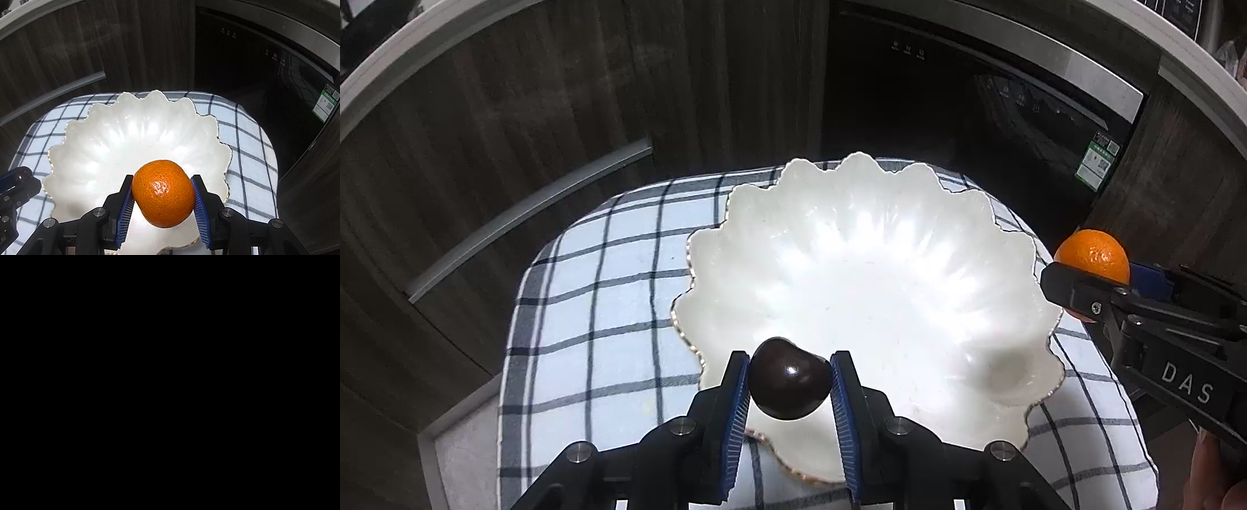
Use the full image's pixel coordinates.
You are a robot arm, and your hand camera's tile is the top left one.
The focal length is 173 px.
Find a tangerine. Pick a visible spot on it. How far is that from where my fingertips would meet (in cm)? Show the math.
Where the fingertips would meet: at (164, 180), depth ~ 12.9 cm
Tangerine: at (162, 193), depth ~ 9.2 cm
Forward = object depth - fingertip depth = 9.2 - 12.9 = -3.7 cm
Right of the fingertips ~ -0.1 cm
Down from the fingertips ~ -0.3 cm
Distance = sqrt(forward**2 + right**2 + down**2) = sqrt((-3.7)**2 + (-0.1)**2 + (-0.3)**2) = 3.7 cm
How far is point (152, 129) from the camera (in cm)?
33.2
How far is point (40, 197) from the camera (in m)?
0.258
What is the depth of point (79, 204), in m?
0.237
